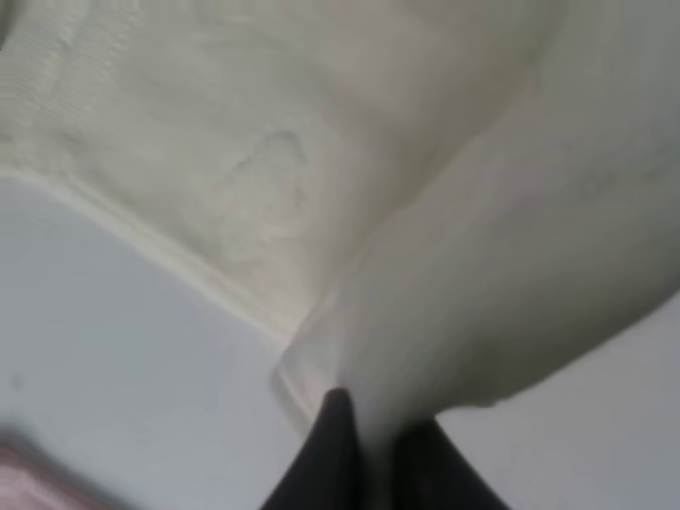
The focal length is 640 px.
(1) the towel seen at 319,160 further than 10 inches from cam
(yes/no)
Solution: no
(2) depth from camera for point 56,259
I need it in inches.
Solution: 8.0
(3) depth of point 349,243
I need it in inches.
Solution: 7.7
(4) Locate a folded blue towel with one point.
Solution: not in the image
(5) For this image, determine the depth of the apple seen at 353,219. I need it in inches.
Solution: not visible
